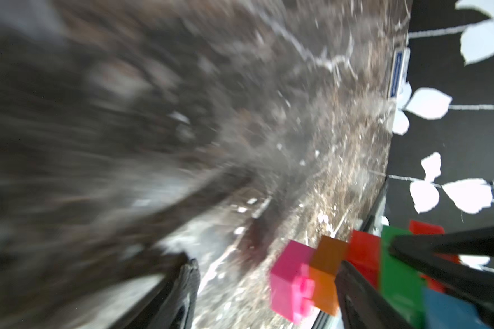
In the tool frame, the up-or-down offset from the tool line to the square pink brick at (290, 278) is 0.02 metres down.
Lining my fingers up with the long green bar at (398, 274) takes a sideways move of 0.08 metres right.
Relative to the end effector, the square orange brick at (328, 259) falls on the right.
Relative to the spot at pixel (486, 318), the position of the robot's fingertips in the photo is higher.
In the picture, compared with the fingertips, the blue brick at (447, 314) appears lower.
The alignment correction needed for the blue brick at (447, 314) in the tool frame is 0.08 metres right and 0.01 metres down.
